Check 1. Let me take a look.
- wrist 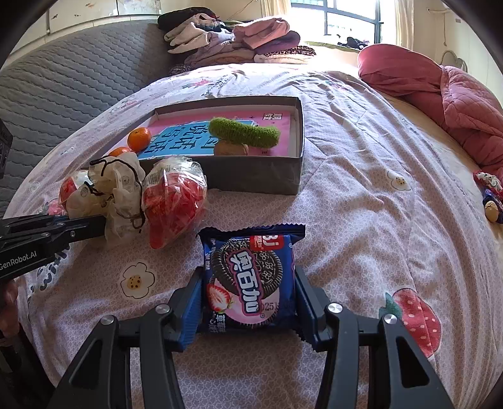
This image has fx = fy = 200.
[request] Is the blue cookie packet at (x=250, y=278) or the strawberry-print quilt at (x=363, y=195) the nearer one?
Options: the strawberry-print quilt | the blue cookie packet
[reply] the blue cookie packet
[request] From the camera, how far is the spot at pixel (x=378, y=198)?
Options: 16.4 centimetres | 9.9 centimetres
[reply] 16.4 centimetres
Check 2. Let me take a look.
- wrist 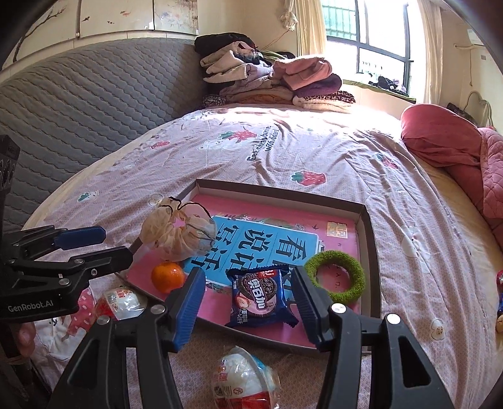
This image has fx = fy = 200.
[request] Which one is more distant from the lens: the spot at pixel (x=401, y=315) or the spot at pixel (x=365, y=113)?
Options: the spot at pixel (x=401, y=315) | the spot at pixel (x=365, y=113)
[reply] the spot at pixel (x=365, y=113)
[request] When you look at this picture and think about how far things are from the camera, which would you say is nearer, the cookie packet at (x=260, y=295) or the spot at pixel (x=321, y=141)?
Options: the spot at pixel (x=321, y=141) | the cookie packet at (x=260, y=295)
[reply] the cookie packet at (x=260, y=295)
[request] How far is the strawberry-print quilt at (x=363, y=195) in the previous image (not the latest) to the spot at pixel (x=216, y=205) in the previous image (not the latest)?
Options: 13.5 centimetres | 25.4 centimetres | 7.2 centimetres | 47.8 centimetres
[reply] 13.5 centimetres
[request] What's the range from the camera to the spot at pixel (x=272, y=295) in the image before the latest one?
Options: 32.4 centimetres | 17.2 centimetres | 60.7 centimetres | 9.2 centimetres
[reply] 9.2 centimetres
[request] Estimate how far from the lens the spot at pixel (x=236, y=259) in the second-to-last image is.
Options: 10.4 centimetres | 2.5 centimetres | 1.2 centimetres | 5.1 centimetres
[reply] 10.4 centimetres
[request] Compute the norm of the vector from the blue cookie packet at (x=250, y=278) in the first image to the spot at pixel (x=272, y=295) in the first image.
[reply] 1.5 centimetres.
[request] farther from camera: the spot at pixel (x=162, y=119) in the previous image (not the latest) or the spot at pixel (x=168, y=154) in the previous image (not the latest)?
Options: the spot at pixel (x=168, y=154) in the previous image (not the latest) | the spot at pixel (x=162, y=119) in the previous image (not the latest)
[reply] the spot at pixel (x=162, y=119) in the previous image (not the latest)
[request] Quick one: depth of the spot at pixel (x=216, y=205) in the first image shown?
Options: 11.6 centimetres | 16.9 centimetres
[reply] 16.9 centimetres
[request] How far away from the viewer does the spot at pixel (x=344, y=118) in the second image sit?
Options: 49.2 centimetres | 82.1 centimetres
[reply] 82.1 centimetres
